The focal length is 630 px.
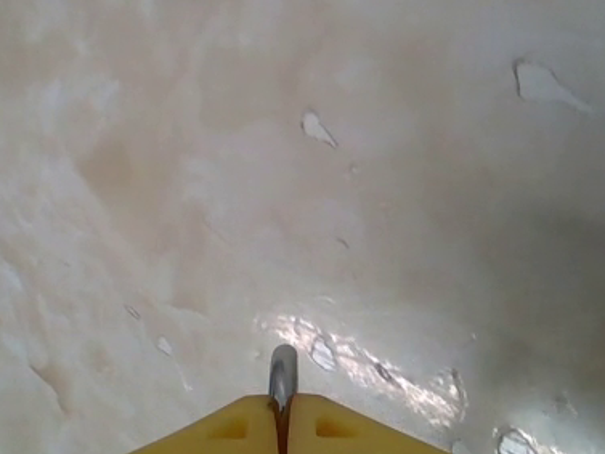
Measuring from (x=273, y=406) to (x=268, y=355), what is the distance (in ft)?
0.250

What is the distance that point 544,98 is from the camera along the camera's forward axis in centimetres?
12.1

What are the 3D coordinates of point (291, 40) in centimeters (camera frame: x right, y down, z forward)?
(-0.3, -4.6, 15.4)

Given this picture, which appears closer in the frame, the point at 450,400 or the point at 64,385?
the point at 450,400

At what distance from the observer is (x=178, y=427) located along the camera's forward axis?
184 millimetres

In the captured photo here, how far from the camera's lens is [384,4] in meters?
0.139

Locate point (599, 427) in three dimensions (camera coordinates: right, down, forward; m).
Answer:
(0.055, 0.037, 0.120)

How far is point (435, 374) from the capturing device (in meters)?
0.138

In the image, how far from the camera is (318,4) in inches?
5.84

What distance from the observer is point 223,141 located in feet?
0.551

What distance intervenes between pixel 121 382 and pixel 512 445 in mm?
120

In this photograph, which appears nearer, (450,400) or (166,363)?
(450,400)

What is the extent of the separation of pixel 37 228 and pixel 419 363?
14.6cm

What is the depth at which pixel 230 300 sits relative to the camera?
17.0 cm

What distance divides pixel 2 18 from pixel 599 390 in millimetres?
225

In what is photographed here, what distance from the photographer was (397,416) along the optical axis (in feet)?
0.471

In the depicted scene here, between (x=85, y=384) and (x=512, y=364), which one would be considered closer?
(x=512, y=364)

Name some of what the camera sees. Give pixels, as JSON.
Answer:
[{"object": "key", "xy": [281, 372]}]
